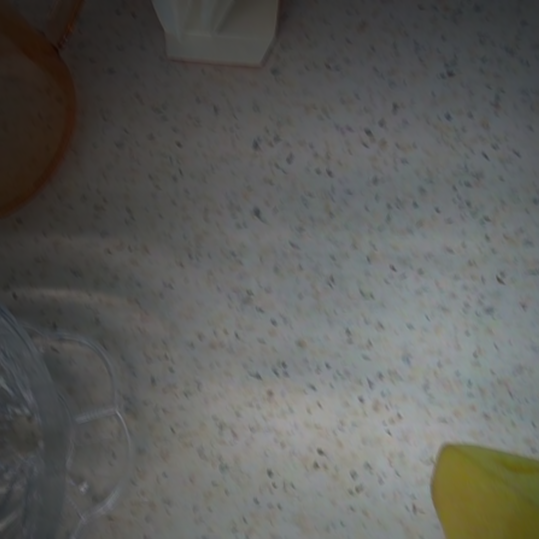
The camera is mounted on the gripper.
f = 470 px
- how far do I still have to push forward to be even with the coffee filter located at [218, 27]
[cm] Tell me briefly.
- About 16.4 centimeters along the axis.
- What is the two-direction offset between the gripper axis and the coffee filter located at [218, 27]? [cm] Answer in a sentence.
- Correction is 0.5 centimeters right and 8.6 centimeters up.
